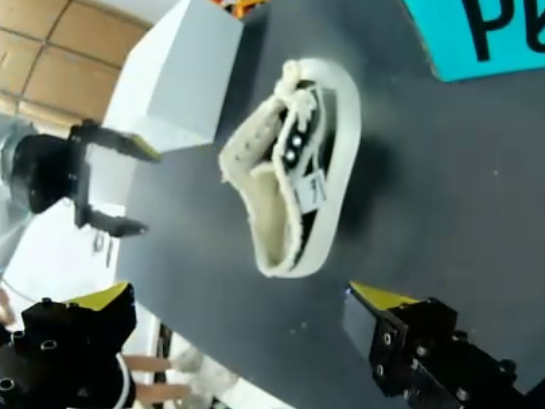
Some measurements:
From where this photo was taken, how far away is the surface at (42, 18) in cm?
91.1
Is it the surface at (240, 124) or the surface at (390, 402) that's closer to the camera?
surface at (390, 402)
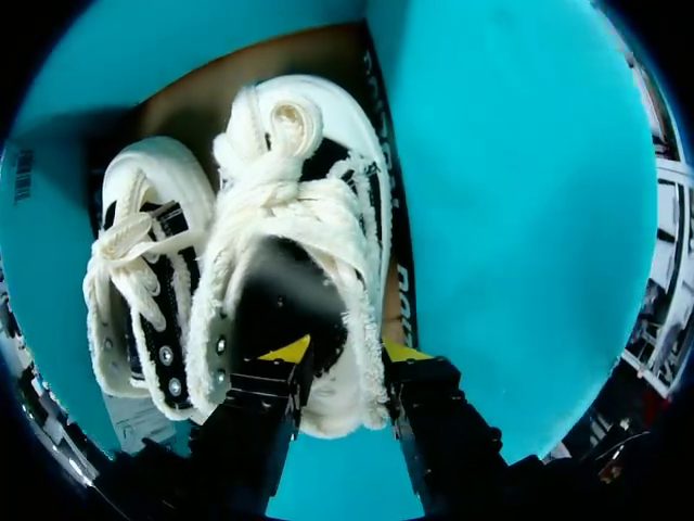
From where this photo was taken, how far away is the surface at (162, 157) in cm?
9.9
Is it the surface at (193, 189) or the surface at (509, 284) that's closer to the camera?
surface at (509, 284)
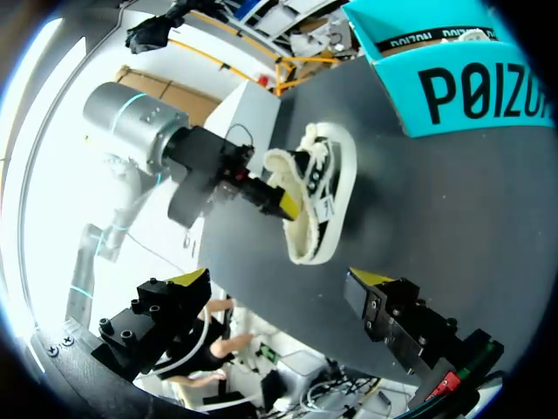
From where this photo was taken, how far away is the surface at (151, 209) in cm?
129.0
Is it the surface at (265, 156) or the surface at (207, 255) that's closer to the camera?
surface at (265, 156)
